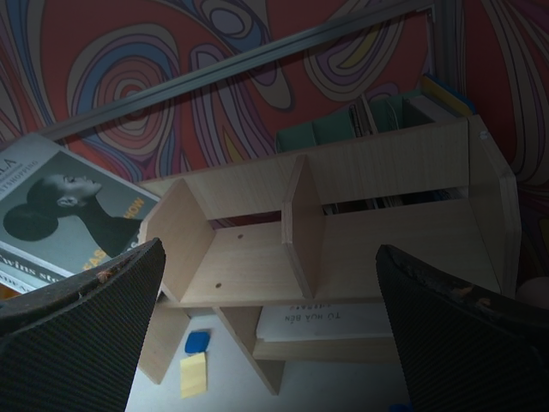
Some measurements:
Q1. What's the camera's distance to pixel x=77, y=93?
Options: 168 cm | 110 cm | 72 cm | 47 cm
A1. 72 cm

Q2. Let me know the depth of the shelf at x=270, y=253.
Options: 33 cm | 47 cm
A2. 47 cm

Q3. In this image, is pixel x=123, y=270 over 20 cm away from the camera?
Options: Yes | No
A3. No

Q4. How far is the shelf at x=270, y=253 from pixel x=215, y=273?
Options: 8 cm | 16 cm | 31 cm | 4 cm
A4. 8 cm

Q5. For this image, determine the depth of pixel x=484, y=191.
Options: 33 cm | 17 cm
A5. 33 cm

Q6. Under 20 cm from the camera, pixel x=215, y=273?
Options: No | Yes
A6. No

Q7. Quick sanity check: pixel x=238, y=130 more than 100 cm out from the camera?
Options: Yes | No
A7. No

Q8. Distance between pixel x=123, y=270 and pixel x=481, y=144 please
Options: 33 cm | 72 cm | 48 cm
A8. 33 cm

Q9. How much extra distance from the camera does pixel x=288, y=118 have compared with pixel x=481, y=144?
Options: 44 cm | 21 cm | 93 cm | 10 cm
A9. 44 cm

